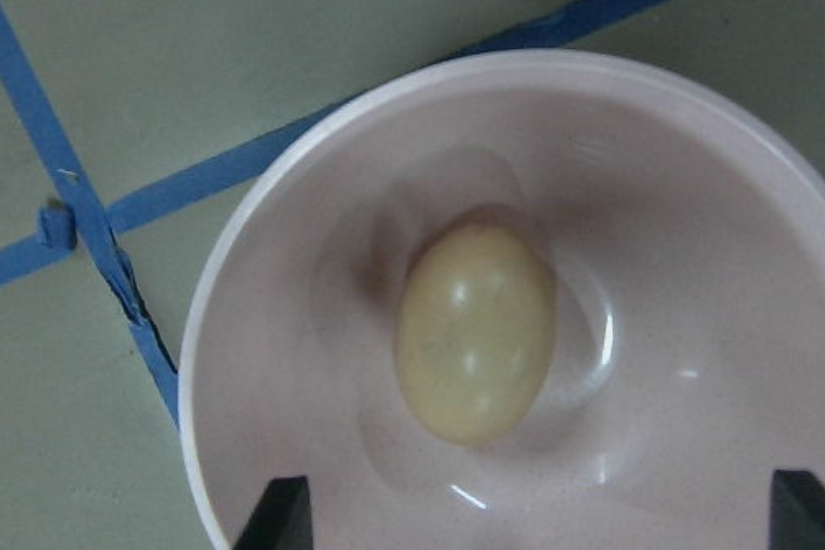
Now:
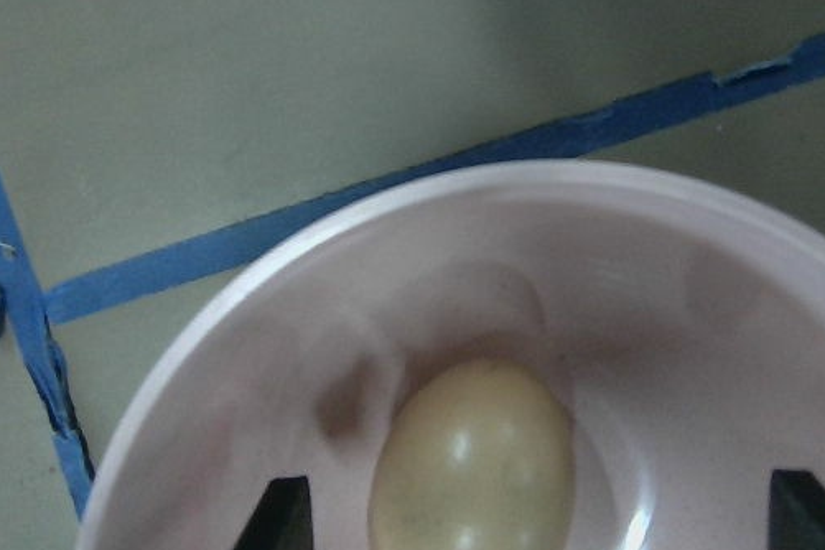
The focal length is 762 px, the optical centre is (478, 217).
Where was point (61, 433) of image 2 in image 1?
[136, 322]
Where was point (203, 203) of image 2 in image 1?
[229, 122]
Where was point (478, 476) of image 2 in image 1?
[476, 315]
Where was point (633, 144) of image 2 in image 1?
[584, 40]
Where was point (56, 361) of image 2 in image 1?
[124, 263]
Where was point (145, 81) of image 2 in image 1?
[168, 22]
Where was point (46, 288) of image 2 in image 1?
[107, 205]
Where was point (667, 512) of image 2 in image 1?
[633, 337]
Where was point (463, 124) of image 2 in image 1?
[440, 35]
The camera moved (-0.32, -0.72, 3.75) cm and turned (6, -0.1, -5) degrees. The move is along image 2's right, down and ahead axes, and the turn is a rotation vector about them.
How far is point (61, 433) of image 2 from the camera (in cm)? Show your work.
Match in image 1: (136, 322)
Lens distortion: small
Corrected for the turn = (136, 322) rotated by (-6, 0.1, 5) degrees = (120, 374)
Parallax in x = 120 - 61 = 59 px
Pixels from centre = 120 - 478 = -358 px
Depth = (focal length * move right - pixels from centre * move ahead) / parallax = (762 * (-0.32) - (-358) * 3.75) / 59 = (-243.84 - (-1342.5)) / 59 = 1098.66 / 59 = 18.6 cm
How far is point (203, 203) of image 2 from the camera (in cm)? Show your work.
Match in image 1: (229, 122)
Lens distortion: small
Corrected for the turn = (229, 122) rotated by (-6, 0.1, 5) degrees = (238, 181)
Parallax in x = 238 - 203 = 35 px
Pixels from centre = 238 - 478 = -240 px
Depth = (focal length * move right - pixels from centre * move ahead) / parallax = (762 * (-0.32) - (-240) * 3.75) / 35 = (-243.84 - (-900)) / 35 = 656.16 / 35 = 18.7 cm
